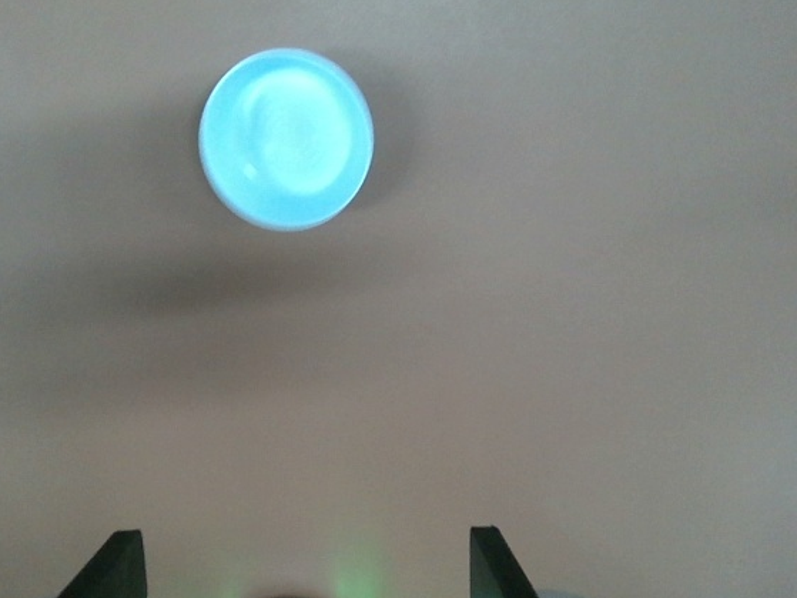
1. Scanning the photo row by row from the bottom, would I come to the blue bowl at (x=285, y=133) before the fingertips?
No.
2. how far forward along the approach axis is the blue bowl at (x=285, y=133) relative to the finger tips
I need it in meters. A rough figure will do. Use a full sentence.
The forward offset of the blue bowl at (x=285, y=133) from the gripper's fingertips along the approach axis is 0.28m.
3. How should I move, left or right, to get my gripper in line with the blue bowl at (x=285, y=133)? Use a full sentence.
To bring the tool in line with the blue bowl at (x=285, y=133), nudge it left.
